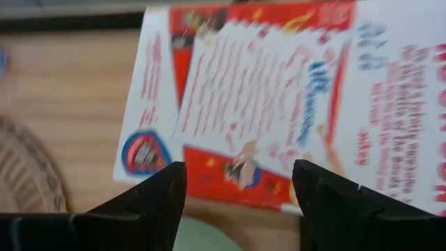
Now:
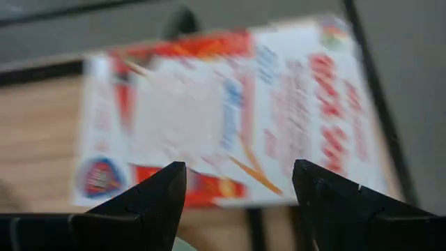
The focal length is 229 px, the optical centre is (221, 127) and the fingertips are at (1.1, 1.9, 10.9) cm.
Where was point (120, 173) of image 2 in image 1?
[167, 152]
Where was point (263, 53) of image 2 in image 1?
[369, 32]
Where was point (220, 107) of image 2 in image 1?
[299, 90]
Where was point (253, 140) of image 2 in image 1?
[338, 137]
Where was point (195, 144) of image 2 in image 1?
[261, 131]
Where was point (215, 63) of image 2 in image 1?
[301, 37]
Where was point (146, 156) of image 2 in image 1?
[199, 136]
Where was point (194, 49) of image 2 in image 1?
[277, 16]
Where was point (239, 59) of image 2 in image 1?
[334, 36]
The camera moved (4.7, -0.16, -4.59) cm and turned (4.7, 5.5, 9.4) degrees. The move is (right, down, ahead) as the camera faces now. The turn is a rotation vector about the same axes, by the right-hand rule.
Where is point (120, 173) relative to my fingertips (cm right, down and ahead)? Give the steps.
Same point in image 1: (167, 152)
Lens distortion: small
Corrected for the turn = (167, 152) rotated by (-4.7, -5.5, -9.4) degrees = (149, 183)
Parallax in x = 149 - 120 = 29 px
Pixels from centre = 149 - 221 = -72 px
Depth = (focal length * move right - pixels from centre * move ahead) / parallax = (229 * 4.7 - (-72) * (-4.59)) / 29 = (1076.3 - 330.48) / 29 = 745.82 / 29 = 25.7 cm
Right of the camera = (x - centre x) * depth / focal length = (120 - 221) * 25.7 / 229 = -11.3 cm
Down from the camera = (y - centre y) * depth / focal length = (173 - 127) * 25.7 / 229 = 5.2 cm
Offset = (right, down, depth) - fingertips = (-11.3, 5.2, 25.7) - (1.1, 1.9, 10.9) = (-12.4, 3.3, 14.8) cm
Would closing now pinch that exact spot? no
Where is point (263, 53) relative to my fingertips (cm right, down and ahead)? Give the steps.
Same point in image 1: (369, 32)
Lens distortion: small
Corrected for the turn = (369, 32) rotated by (-4.7, -5.5, -9.4) degrees = (321, 38)
Parallax in x = 321 - 263 = 58 px
Pixels from centre = 321 - 221 = 100 px
Depth = (focal length * move right - pixels from centre * move ahead) / parallax = (229 * 4.7 - 100 * (-4.59)) / 58 = (1076.3 - (-459)) / 58 = 1535.3 / 58 = 26.5 cm
Right of the camera = (x - centre x) * depth / focal length = (263 - 221) * 26.5 / 229 = 4.9 cm
Down from the camera = (y - centre y) * depth / focal length = (53 - 127) * 26.5 / 229 = -8.6 cm
Offset = (right, down, depth) - fingertips = (4.9, -8.6, 26.5) - (1.1, 1.9, 10.9) = (3.8, -10.5, 15.6) cm
Would closing now pinch that exact spot? no
